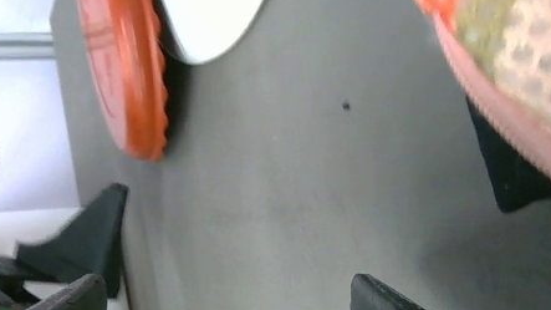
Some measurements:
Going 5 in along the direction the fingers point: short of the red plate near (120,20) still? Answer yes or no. yes
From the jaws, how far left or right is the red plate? 2 in left
